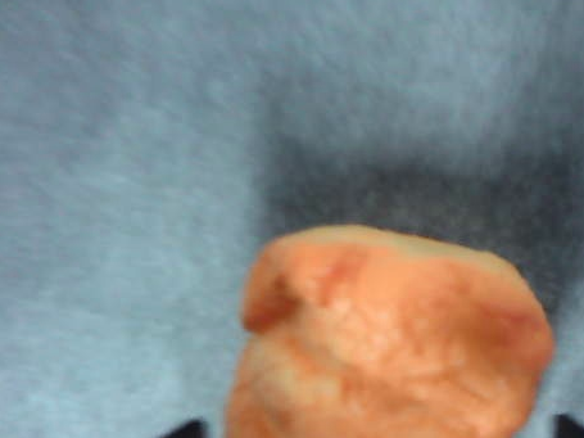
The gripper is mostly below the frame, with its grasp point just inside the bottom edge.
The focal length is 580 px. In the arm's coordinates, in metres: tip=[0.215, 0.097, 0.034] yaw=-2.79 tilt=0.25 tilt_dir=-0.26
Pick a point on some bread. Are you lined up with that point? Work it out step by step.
Bread: at (380, 428)
Spot straight below the gripper: (382, 435)
Error right in the picture ~ 0.006 m
Error up in the picture ~ 0.018 m
Picture right, in the arm's axes = (cos(yaw), sin(yaw)) = (cos(-2.79), sin(-2.79)) = (-0.939, -0.344)
Picture up, in the arm's axes = (-sin(yaw), cos(yaw)) = (0.344, -0.939)
Move = error right * picture right + error up * picture up = 0.006 * (-0.939, -0.344) + 0.018 * (0.344, -0.939) = (0.001, -0.019) m
Target = tip + move = (0.215, 0.097) + (0.001, -0.019) = (0.216, 0.078) m
Length of the move = sqrt(0.001**2 + (-0.019)**2) = 0.019 m
Lined up (within 0.02 m)? 0.019 < 0.02, so yes
